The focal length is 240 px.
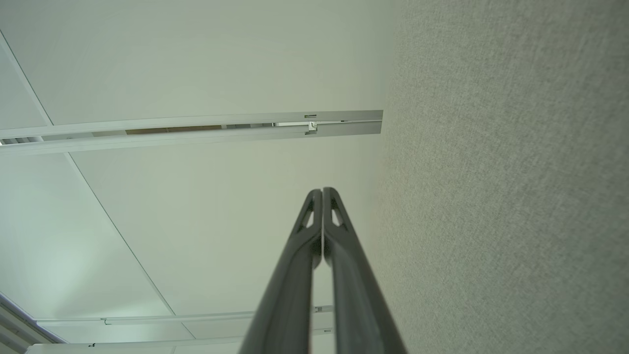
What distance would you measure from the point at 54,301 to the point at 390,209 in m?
1.66

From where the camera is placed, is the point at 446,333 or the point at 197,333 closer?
the point at 446,333

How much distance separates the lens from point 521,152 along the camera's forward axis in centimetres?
14.5

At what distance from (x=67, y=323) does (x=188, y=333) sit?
64.0cm

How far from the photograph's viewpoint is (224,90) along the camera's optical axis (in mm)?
664

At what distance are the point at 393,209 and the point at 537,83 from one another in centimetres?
24.5

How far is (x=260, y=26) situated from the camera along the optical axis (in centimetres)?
58.4

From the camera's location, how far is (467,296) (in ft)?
0.66

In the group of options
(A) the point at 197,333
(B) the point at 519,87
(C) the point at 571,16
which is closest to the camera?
(C) the point at 571,16

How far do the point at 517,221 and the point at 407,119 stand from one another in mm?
178

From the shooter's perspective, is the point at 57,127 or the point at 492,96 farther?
the point at 57,127

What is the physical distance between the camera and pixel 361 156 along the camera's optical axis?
0.79 metres

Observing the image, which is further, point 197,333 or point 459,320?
point 197,333

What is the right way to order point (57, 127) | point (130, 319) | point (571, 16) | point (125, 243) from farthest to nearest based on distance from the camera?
point (130, 319), point (125, 243), point (57, 127), point (571, 16)

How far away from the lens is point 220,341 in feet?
4.48

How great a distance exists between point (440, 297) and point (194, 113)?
72.2 centimetres

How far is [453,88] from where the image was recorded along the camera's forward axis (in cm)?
20.4

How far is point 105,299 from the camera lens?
1107mm

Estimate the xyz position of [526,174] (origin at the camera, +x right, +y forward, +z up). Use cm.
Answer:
(12.6, 14.3, 0.1)

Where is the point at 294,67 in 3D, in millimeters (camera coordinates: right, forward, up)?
(-54, 639, 287)

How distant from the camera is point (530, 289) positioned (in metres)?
0.14

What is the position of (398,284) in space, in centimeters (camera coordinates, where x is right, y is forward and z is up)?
(12.1, 35.3, -15.7)

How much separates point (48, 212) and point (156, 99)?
0.63 meters
